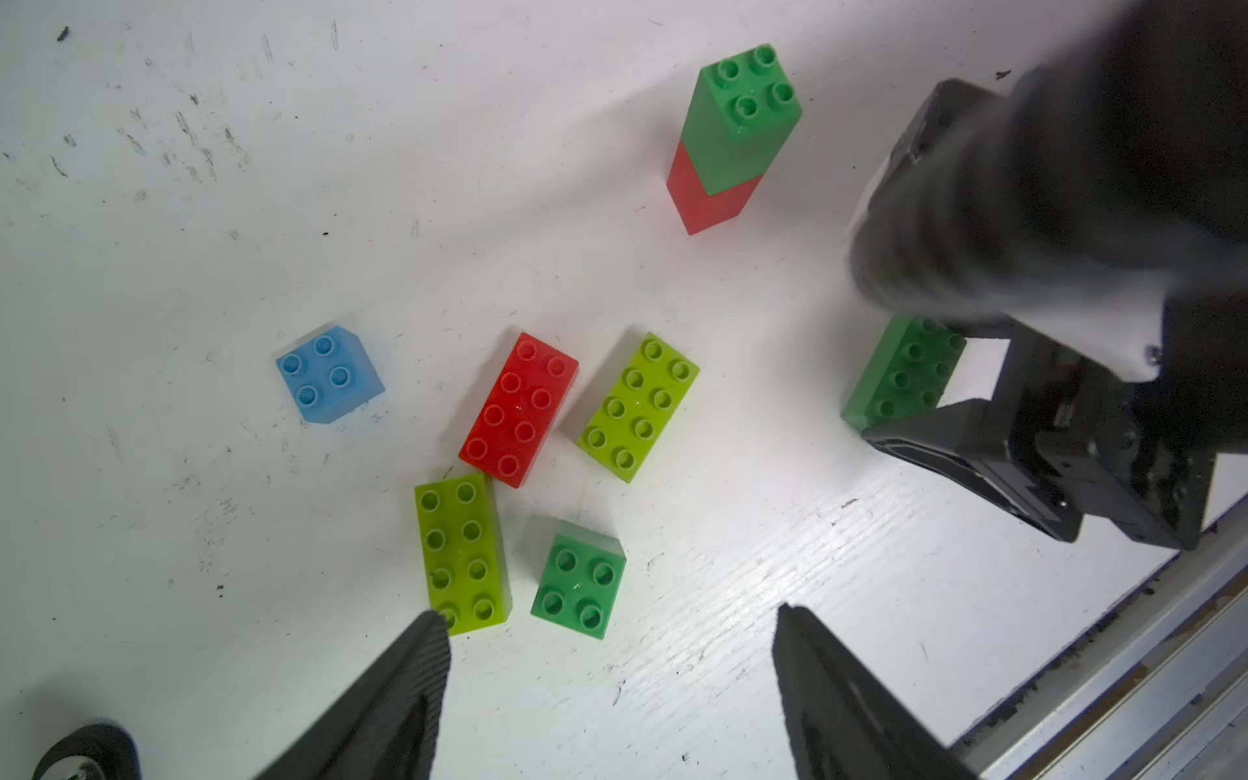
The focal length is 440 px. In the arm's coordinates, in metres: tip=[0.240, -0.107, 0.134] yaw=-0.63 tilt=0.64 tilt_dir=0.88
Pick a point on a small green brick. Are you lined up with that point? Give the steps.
Small green brick: pixel (579, 580)
Where the gripper would land if lowered straight down: (608, 552)
Error right in the picture ~ -0.012 m
Error up in the picture ~ -0.010 m
Picture right, in the arm's axes = (cos(yaw), sin(yaw)) = (cos(-0.63), sin(-0.63)) = (0.808, -0.589)
Picture up, in the arm's axes = (-sin(yaw), cos(yaw)) = (0.589, 0.808)
Move = error right * picture right + error up * picture up = -0.012 * (0.808, -0.589) + (-0.010) * (0.589, 0.808) = (-0.016, -0.001) m
Goal = tip + move = (0.240, -0.107) + (-0.016, -0.001) = (0.224, -0.108) m
Length of the move = sqrt((-0.016)**2 + (-0.001)**2) = 0.016 m
Lined up (within 0.02 m)? 0.016 < 0.02, so yes
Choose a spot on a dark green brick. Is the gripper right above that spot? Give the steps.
Dark green brick: pixel (902, 374)
Where the gripper would land if lowered straight down: (608, 552)
Error right in the picture ~ 0.146 m
Error up in the picture ~ 0.074 m
Picture right, in the arm's axes = (cos(yaw), sin(yaw)) = (cos(-0.63), sin(-0.63)) = (0.808, -0.589)
Picture up, in the arm's axes = (-sin(yaw), cos(yaw)) = (0.589, 0.808)
Move = error right * picture right + error up * picture up = 0.146 * (0.808, -0.589) + 0.074 * (0.589, 0.808) = (0.162, -0.026) m
Goal = tip + move = (0.240, -0.107) + (0.162, -0.026) = (0.402, -0.133) m
Length of the move = sqrt(0.162**2 + (-0.026)**2) = 0.164 m
Lined up (within 0.02 m)? 0.164 >= 0.02, so no
